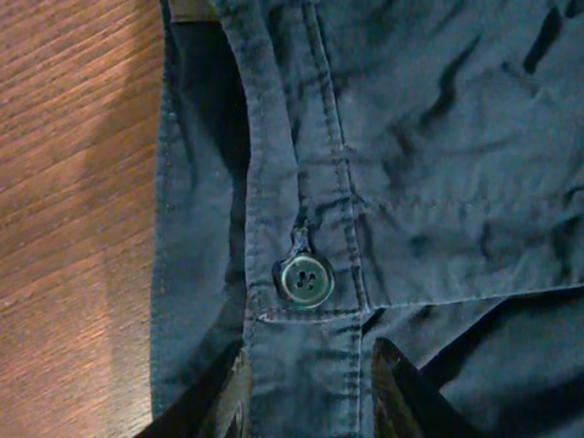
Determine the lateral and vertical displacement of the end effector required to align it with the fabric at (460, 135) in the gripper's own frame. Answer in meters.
0.049 m right, 0.039 m up
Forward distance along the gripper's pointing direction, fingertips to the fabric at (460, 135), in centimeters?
6.2 cm
